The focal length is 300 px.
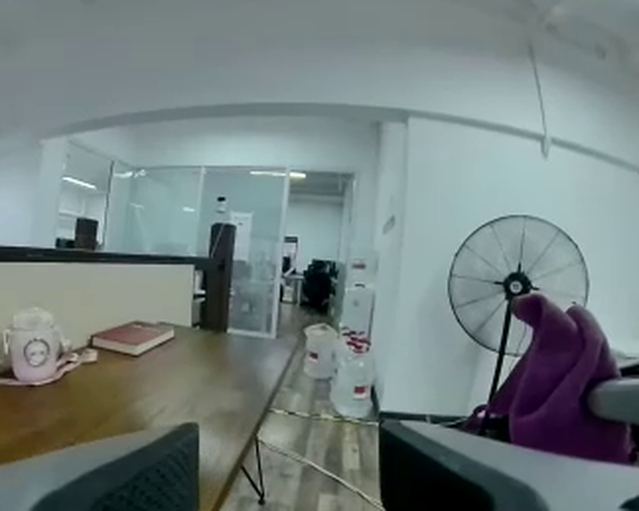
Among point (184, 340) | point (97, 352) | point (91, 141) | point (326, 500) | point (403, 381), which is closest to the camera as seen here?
point (97, 352)

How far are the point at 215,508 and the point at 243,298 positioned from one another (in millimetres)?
3852

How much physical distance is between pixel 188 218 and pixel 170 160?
94.5cm

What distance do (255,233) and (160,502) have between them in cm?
416.6

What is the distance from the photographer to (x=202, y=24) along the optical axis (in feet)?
6.890

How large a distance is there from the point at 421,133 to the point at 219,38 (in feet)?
5.771

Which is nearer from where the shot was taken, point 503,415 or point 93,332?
point 503,415

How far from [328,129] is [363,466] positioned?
3.882m

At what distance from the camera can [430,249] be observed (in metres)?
1.935

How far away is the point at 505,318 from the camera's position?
1620 mm

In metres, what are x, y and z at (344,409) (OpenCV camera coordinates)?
(0.192, 1.094, 1.952)

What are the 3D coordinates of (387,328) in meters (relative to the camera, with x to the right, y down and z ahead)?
(0.504, 0.529, 2.116)

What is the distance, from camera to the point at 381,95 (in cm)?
197.0

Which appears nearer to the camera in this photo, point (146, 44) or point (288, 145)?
point (146, 44)

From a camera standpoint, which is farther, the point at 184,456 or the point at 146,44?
the point at 146,44

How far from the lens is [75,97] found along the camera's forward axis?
218.8 cm

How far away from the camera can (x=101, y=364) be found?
0.613m

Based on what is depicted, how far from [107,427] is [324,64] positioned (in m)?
2.387

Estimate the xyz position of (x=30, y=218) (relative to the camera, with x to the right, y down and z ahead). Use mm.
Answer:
(-3243, -506, 2481)

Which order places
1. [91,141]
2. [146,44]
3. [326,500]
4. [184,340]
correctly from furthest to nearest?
1. [91,141]
2. [146,44]
3. [326,500]
4. [184,340]

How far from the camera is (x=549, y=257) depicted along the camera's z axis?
147.9 cm

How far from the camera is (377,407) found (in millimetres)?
1940

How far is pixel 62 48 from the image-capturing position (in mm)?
2206
